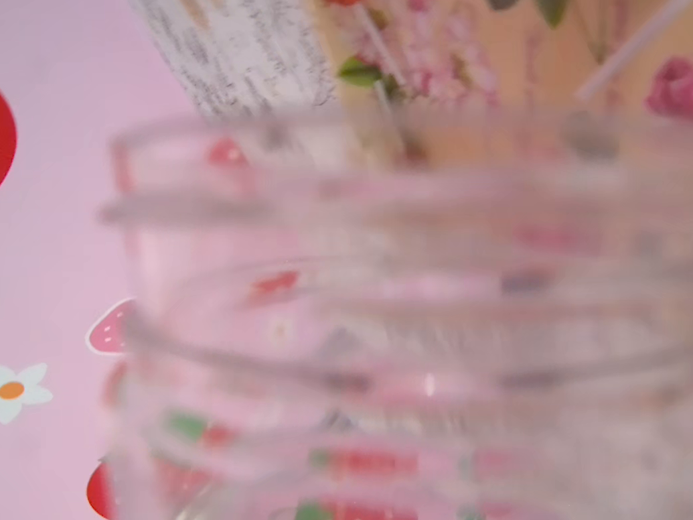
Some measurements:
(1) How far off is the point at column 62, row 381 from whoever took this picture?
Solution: Its depth is about 0.477m.
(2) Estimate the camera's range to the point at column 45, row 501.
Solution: 0.512m, roughly.
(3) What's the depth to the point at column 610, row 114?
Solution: I'd estimate 0.106m.
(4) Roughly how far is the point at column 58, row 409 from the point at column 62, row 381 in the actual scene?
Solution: Somewhere around 0.031m.
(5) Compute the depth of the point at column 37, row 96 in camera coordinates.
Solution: Around 0.386m.
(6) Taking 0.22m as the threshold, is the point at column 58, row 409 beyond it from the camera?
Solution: Yes.
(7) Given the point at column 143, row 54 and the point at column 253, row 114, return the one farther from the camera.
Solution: Farther: the point at column 143, row 54
